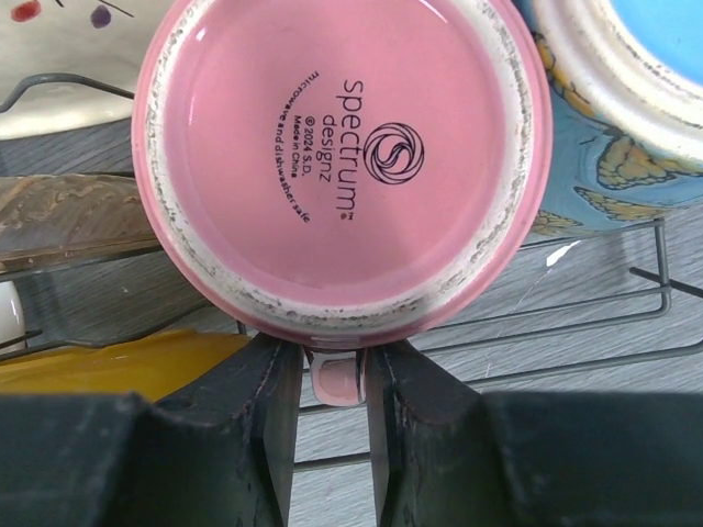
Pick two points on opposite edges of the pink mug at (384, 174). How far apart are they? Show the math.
Physical size ≈ 8.6 cm
Endpoints: (136, 174), (546, 174)
Apparent size = 546 - 136 = 410 px
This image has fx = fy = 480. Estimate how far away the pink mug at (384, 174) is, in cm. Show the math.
Distance from the camera = focal length × physical size / apparent size = 480 × 8.6 / 410 = 10.1 cm
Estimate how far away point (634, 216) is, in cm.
13.5
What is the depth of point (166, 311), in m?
0.25
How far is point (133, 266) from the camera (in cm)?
24.2
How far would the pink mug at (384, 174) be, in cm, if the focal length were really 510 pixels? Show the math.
Distance from the camera = focal length × physical size / apparent size = 510 × 8.6 / 410 = 10.7 cm
